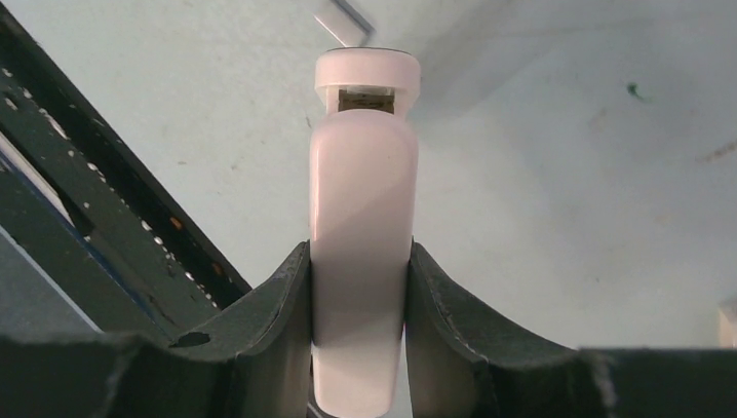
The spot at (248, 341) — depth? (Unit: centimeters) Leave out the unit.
7.2
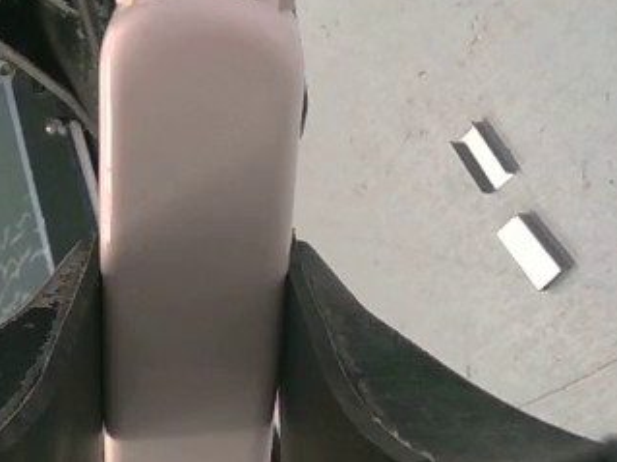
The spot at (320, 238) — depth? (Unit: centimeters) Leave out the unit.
39.8
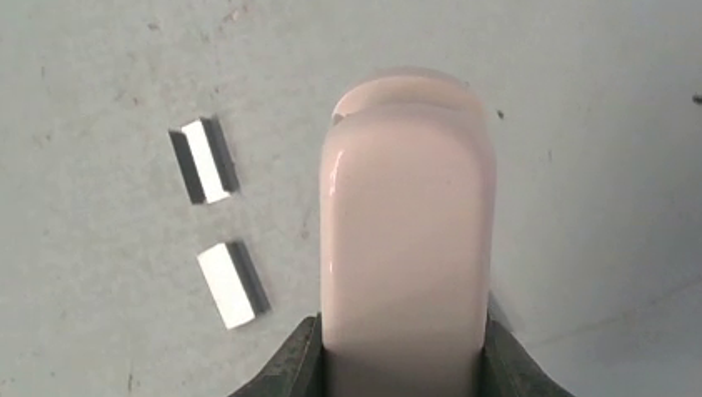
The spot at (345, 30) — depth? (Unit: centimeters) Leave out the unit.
22.9
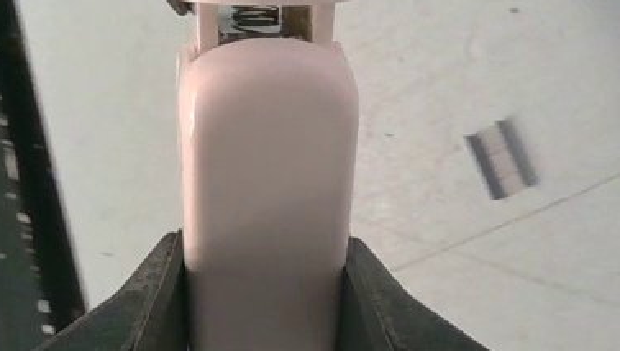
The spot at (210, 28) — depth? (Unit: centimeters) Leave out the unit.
11.4
